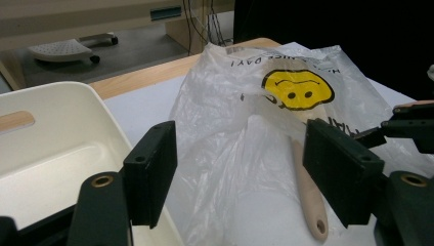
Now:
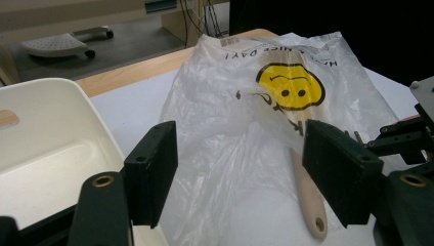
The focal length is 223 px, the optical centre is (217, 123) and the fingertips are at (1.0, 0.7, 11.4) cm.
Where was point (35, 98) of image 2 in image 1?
[50, 101]
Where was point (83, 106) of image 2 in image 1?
[96, 108]
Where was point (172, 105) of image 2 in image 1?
[179, 109]
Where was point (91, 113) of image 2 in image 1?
[104, 115]
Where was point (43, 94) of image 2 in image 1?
[58, 97]
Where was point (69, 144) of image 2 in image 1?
[79, 145]
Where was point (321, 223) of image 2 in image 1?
[322, 226]
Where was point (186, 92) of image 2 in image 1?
[193, 97]
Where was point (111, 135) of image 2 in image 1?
[124, 136]
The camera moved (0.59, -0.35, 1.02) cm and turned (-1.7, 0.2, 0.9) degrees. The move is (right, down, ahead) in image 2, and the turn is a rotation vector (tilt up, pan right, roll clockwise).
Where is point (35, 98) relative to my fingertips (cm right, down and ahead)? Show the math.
In image 1: (50, 101)
Lens distortion: small
Without the rotation = (50, 101) rotated by (1.7, -0.2, -0.9) degrees = (48, 97)
Shift in x = 48 - 35 = 13 px
Pixels from centre = 48 - 217 = -169 px
Depth = (focal length * move right - pixels from centre * move ahead) / shift = (223 * 0.59 - (-169) * 1.02) / 13 = (131.57 - (-172.38)) / 13 = 303.95 / 13 = 23.4 cm
Right of the camera ≈ -19.3 cm
Down from the camera ≈ -2.6 cm
From the fingertips = (right, down, depth) - fingertips = (-19.3, -2.6, 23.4) - (1.0, 0.7, 11.4) = (-20.3, -3.3, 12.0) cm
Is that point where the fingertips would close? no
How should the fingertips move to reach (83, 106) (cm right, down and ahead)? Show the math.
In image 1: (96, 108)
Lens distortion: small
Without the rotation = (96, 108) rotated by (1.7, -0.2, -0.9) degrees = (94, 103)
Shift in x = 94 - 83 = 11 px
Pixels from centre = 94 - 217 = -123 px
Depth = (focal length * move right - pixels from centre * move ahead) / shift = (223 * 0.59 - (-123) * 1.02) / 11 = (131.57 - (-125.46)) / 11 = 257.03 / 11 = 23.4 cm
Right of the camera = (x - centre x) * depth / focal length = (83 - 217) * 23.4 / 223 = -14.1 cm
Down from the camera = (y - centre y) * depth / focal length = (106 - 123) * 23.4 / 223 = -1.8 cm
From the fingertips = (right, down, depth) - fingertips = (-14.1, -1.8, 23.4) - (1.0, 0.7, 11.4) = (-15.1, -2.5, 12.0) cm
Is that point where the fingertips would close? no
